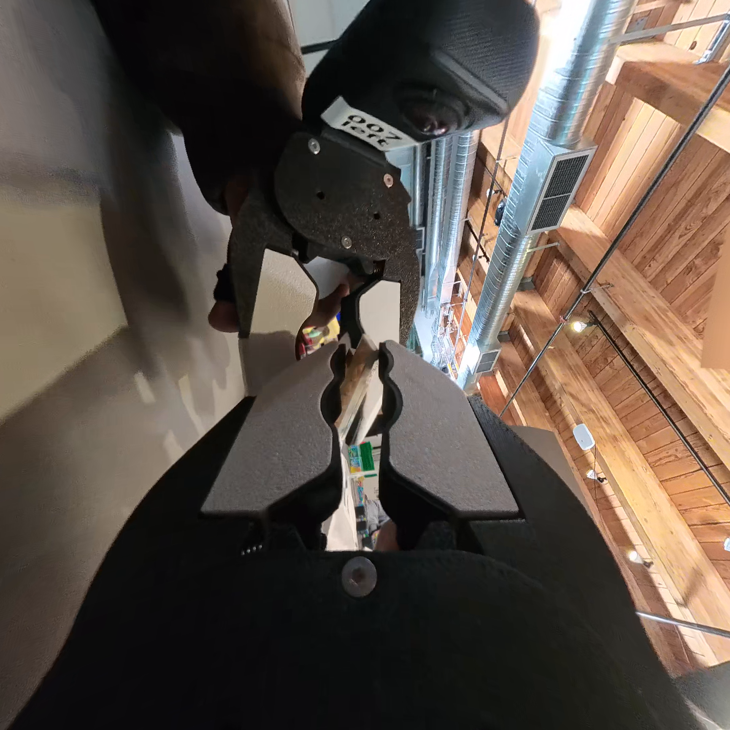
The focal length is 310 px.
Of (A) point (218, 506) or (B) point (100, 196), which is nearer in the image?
(A) point (218, 506)

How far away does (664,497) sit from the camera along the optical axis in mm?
2853

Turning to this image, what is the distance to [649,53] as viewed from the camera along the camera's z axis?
6.930 feet

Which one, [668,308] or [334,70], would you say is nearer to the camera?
[334,70]

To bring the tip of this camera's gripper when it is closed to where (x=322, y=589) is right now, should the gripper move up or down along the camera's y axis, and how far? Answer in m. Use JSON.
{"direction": "down", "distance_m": 0.044}

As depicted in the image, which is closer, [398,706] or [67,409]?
[398,706]

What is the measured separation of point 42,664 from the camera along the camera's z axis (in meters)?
0.080

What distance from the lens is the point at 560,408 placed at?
431.9cm

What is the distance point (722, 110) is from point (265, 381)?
112.35 inches

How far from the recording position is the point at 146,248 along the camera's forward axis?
154 mm

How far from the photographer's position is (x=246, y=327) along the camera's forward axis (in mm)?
133

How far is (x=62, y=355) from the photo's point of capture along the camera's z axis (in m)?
0.102

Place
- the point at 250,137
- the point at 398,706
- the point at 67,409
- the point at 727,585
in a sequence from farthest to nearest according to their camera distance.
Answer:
1. the point at 727,585
2. the point at 250,137
3. the point at 67,409
4. the point at 398,706

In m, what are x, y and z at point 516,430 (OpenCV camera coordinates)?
(0.353, 0.154, 0.714)

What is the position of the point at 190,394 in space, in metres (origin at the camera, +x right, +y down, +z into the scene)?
(-0.095, 0.016, 0.167)

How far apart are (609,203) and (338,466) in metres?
3.976

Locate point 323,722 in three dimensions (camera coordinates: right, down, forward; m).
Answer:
(-0.005, 0.043, 0.037)

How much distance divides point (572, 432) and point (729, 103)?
352.0 centimetres

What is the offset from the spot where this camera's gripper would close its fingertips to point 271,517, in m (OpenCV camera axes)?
(-0.018, 0.040, -0.081)

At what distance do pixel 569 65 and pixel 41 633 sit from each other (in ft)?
10.222

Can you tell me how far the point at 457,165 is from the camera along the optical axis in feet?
15.410

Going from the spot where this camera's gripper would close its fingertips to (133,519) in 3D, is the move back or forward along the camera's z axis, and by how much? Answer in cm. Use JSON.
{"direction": "back", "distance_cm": 8.3}

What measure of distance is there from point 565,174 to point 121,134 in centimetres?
314.1

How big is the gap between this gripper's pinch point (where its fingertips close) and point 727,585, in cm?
414.6

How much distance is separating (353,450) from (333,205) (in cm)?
184.9

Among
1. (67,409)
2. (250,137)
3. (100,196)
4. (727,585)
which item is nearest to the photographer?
(67,409)

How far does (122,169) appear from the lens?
0.148 metres
